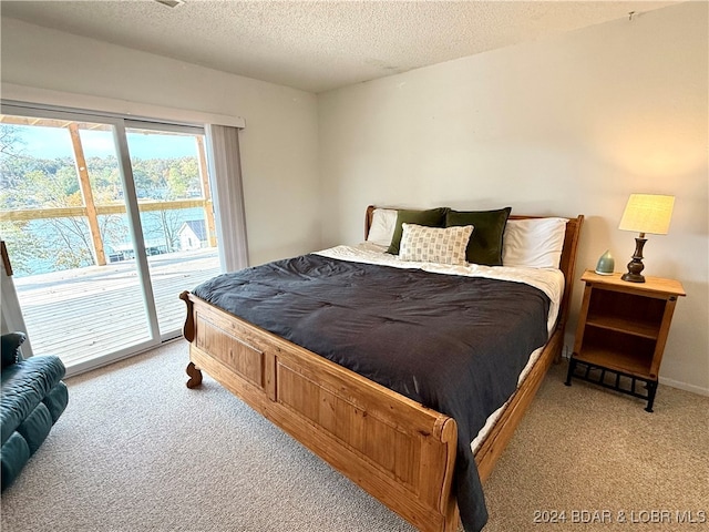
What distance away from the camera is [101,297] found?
2680mm

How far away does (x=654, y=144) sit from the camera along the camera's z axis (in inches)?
83.6

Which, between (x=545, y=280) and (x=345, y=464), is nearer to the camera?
(x=345, y=464)

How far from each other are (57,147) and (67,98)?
0.35 metres

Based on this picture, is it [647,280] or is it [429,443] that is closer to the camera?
[429,443]

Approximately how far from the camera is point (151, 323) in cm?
290

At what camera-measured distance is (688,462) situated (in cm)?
165

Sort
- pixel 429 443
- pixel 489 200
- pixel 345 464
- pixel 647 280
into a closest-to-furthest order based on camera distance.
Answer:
pixel 429 443, pixel 345 464, pixel 647 280, pixel 489 200

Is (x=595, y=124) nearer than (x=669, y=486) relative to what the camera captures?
No

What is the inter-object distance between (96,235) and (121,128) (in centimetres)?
84

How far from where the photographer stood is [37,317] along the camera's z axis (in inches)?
93.2

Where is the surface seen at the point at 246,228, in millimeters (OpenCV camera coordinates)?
(-1107, -380, 3414)

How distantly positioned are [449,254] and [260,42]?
207 centimetres

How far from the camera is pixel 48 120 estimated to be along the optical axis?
2.23 meters

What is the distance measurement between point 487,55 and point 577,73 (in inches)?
26.7

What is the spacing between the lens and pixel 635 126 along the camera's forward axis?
7.12 ft

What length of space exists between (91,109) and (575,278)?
12.2 ft

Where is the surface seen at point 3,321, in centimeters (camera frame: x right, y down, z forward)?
(-228, 36, 217)

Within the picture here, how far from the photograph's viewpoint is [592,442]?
5.86 ft

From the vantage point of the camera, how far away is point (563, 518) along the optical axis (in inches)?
54.6

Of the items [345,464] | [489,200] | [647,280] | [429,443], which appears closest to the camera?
[429,443]

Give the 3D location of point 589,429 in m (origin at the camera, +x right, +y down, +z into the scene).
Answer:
(1.33, 0.92, 1.88)

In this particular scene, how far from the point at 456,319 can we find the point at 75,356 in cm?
282
